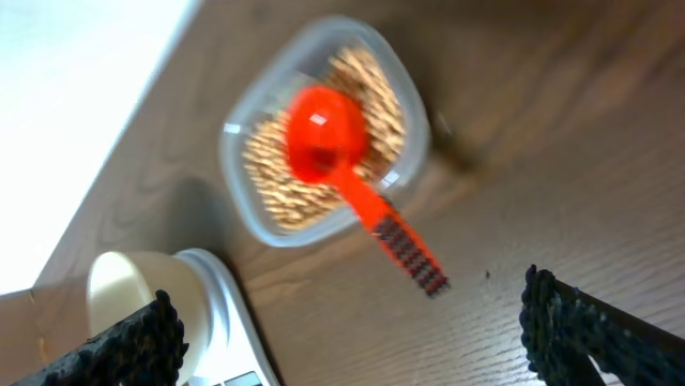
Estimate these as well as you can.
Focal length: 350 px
Q: How far the fingers are from the scoop (centimeters)?
A: about 16.4 cm
Q: from the fingertips, is the scale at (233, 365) under 60 cm away
True or false?
A: true
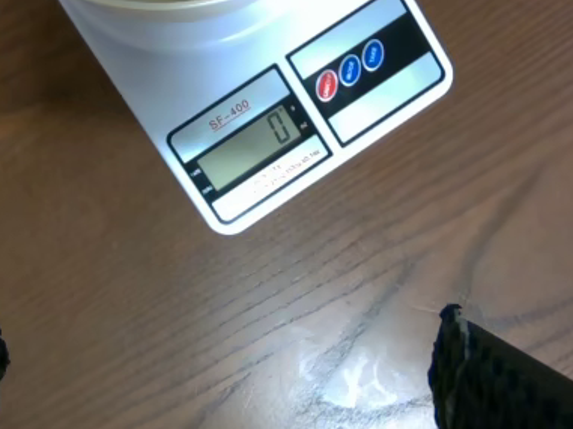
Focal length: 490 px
Q: How far the fingers are from the scale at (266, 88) (centimeters)?
A: about 17.2 cm
Q: from the fingertips, is the display at (269, 134) under 10 cm away
True or false?
A: false
